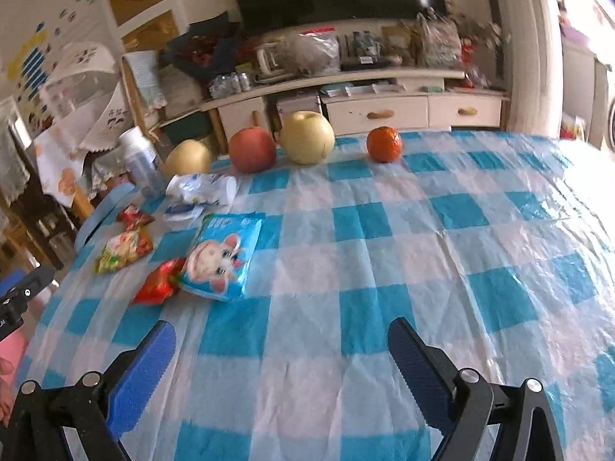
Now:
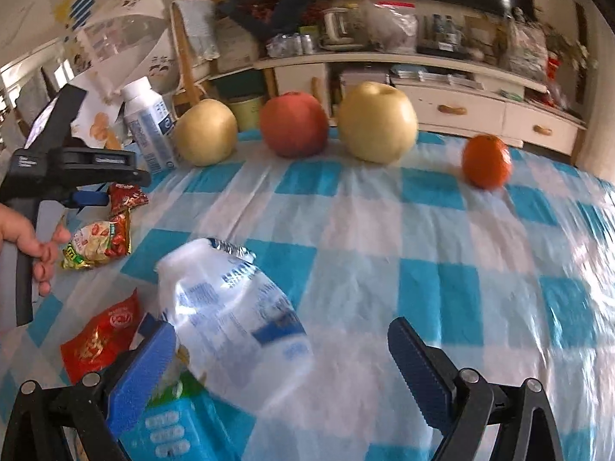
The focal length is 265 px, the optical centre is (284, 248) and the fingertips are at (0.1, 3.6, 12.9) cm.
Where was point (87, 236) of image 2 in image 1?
[118, 242]
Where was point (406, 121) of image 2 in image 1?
[326, 132]
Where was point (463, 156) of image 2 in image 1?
[367, 145]
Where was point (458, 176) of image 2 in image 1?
[367, 158]
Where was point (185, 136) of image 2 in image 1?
[176, 168]
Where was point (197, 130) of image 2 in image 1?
[186, 162]
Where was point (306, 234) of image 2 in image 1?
[274, 210]
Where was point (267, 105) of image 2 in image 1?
[232, 139]
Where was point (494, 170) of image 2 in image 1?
[389, 148]
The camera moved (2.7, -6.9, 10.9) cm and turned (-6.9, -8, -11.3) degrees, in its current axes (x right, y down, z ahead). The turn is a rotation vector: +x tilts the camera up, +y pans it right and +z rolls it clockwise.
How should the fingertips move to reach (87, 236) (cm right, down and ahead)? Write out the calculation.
Same point in image 1: (118, 242)
Lens distortion: too large to triangulate
Depth by eye: about 20.4 cm
Right of the camera: about -19.0 cm
Down from the camera: about -1.1 cm
From the fingertips = (right, down, depth) - fingertips = (-19.0, -1.1, 20.4) - (0.1, 3.6, 12.9) = (-19.1, -4.7, 7.5) cm
Between the fingers? no
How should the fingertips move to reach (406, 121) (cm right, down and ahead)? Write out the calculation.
Same point in image 1: (326, 132)
Lens distortion: too large to triangulate
Depth by eye: about 19.4 cm
Right of the camera: about 10.7 cm
Down from the camera: about -11.2 cm
From the fingertips = (right, down, depth) - fingertips = (10.7, -11.2, 19.4) - (0.1, 3.6, 12.9) = (10.6, -14.8, 6.5) cm
Between the fingers? no
